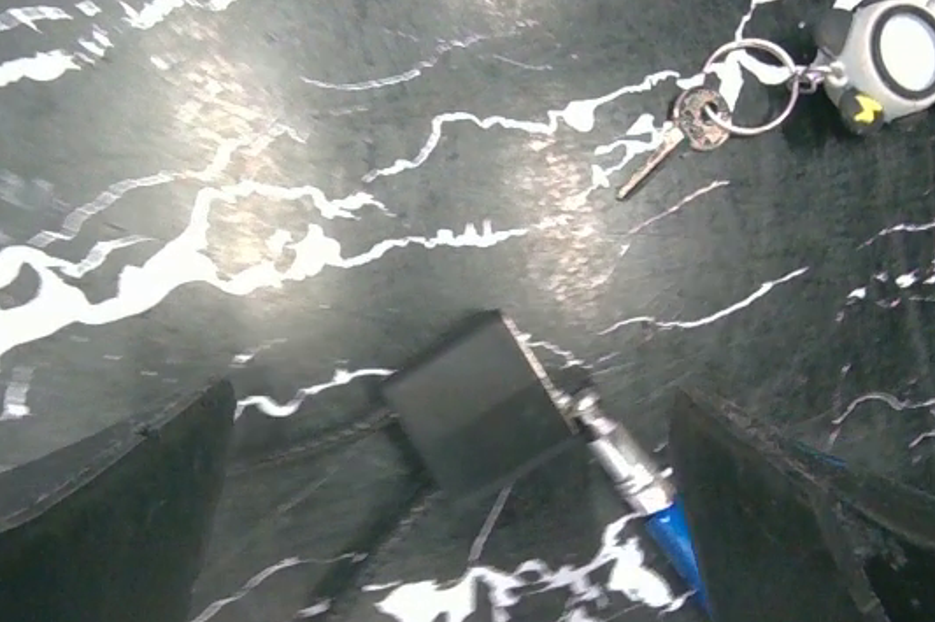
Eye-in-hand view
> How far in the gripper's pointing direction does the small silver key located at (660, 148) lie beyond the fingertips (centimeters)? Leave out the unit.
6.3
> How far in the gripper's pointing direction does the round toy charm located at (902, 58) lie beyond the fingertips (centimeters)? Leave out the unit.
6.8
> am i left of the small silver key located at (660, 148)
yes
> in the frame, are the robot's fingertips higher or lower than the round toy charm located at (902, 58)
lower
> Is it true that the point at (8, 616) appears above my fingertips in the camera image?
no
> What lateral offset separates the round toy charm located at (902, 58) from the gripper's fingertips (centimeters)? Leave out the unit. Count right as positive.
10.1
